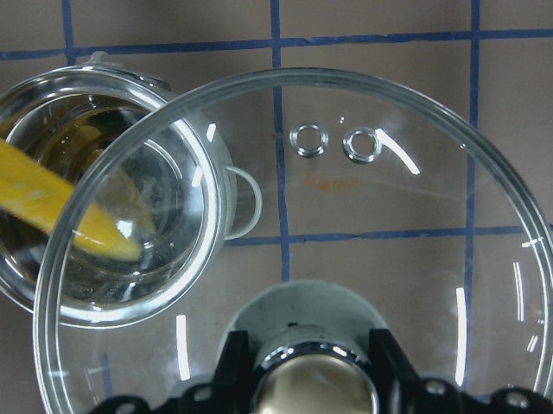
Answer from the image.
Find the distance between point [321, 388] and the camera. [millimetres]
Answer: 128 mm.
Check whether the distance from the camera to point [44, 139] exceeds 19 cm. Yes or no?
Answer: Yes.
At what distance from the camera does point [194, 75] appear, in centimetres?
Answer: 47.3 cm.
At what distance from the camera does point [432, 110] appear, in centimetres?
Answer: 18.8 cm.
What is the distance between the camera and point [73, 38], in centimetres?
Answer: 46.5 cm.
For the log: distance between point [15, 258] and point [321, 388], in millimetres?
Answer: 372 mm.
